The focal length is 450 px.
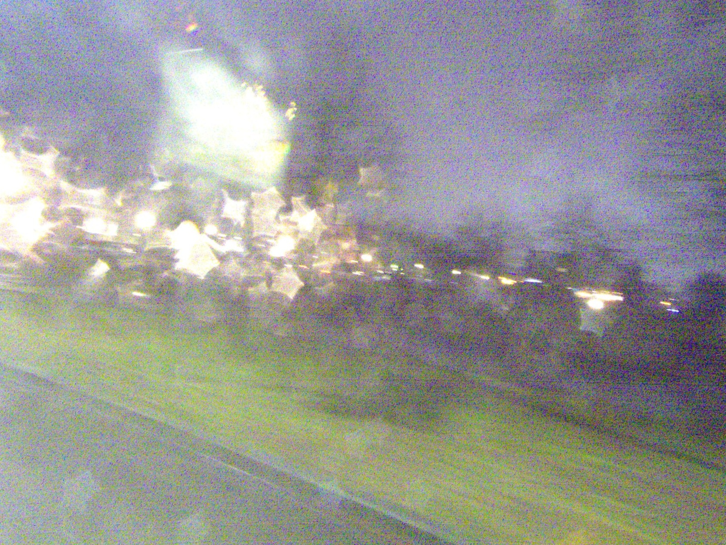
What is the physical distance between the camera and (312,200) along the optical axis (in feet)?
55.5

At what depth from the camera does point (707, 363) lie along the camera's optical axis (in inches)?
415

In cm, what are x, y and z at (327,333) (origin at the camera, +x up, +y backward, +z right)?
(-128, -978, -78)

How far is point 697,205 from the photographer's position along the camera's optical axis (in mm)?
9986

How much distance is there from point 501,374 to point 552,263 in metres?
29.3

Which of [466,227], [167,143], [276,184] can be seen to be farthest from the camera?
[466,227]

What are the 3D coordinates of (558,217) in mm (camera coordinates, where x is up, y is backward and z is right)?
(4124, -35220, 15322)

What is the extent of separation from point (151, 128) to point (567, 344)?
11.2 meters

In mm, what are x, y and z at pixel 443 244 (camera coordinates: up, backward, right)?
(2805, -47484, 8582)

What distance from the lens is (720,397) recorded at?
24.6 feet

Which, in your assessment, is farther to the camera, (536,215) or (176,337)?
(536,215)

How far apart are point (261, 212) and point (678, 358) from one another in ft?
35.7

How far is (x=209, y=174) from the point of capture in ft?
16.8

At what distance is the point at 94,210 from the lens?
1367 centimetres

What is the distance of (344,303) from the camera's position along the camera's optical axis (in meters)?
16.6

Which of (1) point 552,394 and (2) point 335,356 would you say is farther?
(2) point 335,356

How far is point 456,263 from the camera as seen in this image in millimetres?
43990

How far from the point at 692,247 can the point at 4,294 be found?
55.7 feet

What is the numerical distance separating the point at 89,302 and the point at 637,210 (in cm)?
1345

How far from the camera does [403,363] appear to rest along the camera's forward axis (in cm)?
753

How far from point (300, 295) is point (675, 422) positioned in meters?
14.3

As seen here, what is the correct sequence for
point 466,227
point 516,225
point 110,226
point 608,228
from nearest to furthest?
point 110,226
point 608,228
point 466,227
point 516,225

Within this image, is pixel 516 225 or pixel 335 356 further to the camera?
pixel 516 225
